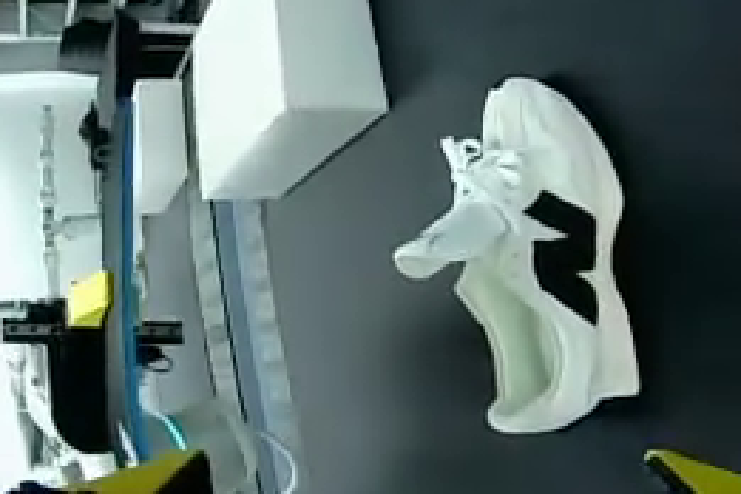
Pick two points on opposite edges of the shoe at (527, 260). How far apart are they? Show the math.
True size ≈ 23.9 cm
Edge pixels: (467, 140), (598, 401)
Size in the image = √((598 - 467)² + (401 - 140)²) = 292 px
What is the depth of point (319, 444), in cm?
98.4
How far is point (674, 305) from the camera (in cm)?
42.9
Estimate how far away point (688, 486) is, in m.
0.089
